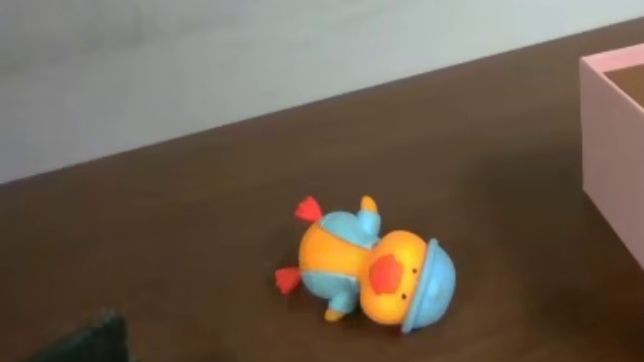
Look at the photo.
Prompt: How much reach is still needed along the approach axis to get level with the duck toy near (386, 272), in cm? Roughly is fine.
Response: 16 centimetres

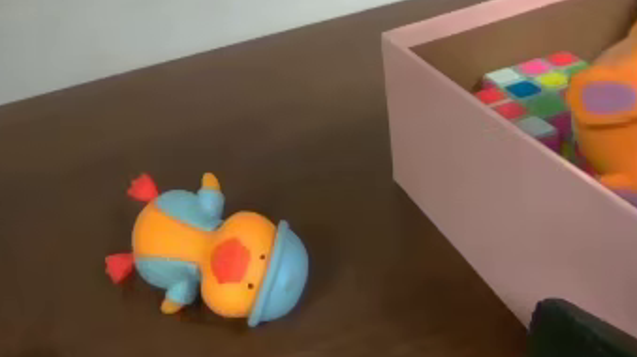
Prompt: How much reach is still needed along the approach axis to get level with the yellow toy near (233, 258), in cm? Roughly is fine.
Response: 16 centimetres

